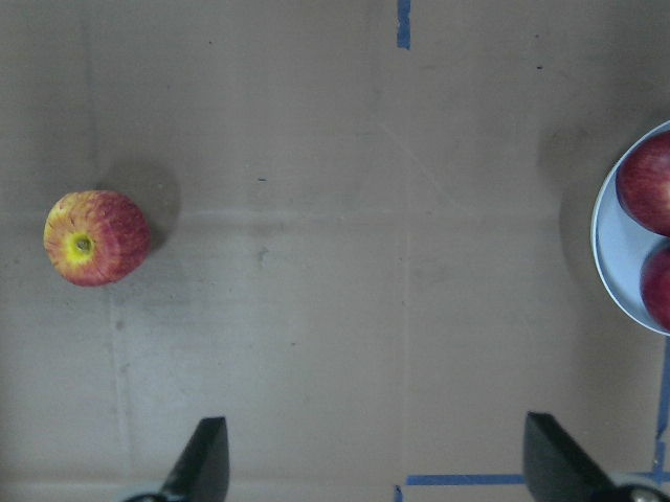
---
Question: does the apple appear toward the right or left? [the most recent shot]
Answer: left

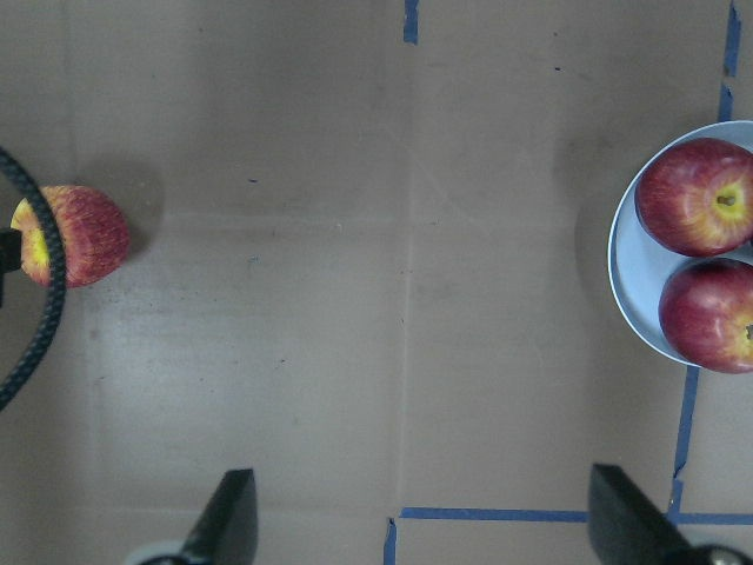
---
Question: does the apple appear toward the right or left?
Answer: right

